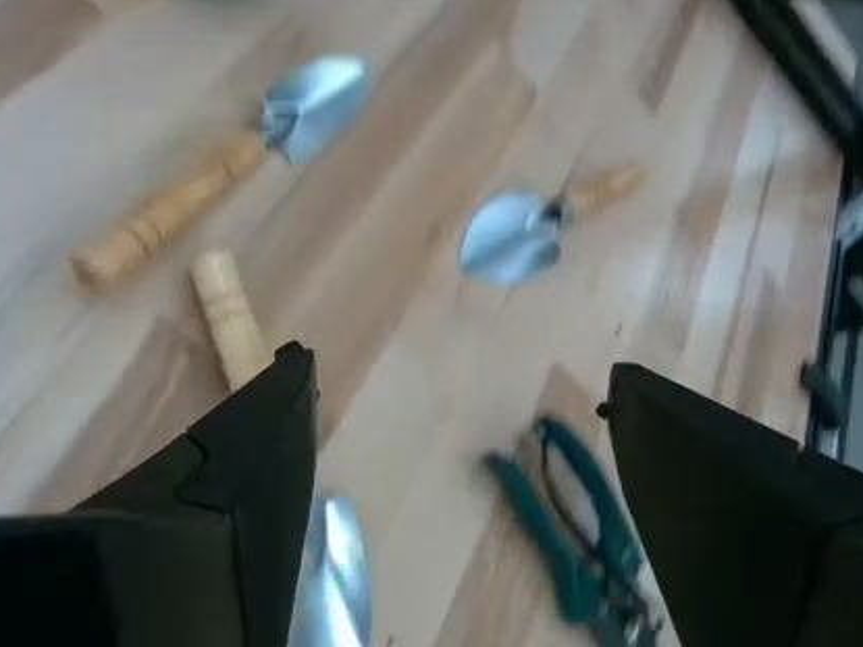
Input: is the trowel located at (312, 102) on the right or left of the robot hand in this shot?
Options: left | right
Output: left
Input: Reply with right or left: which side of the light wooden handle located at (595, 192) is the trowel on in the image?
Options: right | left
Output: left
Input: Would the fingertips stop short of the trowel with the gripper advancing 0.45 metres?
Options: No | Yes
Output: No
Input: In the direction the gripper is pointing, would moving 0.2 metres leave the fingertips short of the light wooden handle?
Options: No | Yes
Output: Yes
